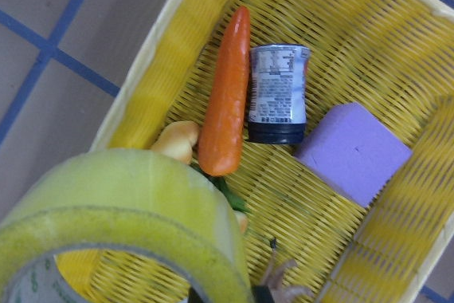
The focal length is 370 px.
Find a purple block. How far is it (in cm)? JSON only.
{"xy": [355, 155], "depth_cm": 29.1}
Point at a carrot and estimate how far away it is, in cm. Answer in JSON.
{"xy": [219, 147], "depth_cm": 30.5}
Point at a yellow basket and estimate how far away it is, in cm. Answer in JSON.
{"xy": [380, 41], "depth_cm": 32.1}
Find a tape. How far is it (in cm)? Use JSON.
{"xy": [129, 200], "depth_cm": 12.4}
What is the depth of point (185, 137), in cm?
31.3
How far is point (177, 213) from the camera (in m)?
0.13
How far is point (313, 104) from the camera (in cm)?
33.7
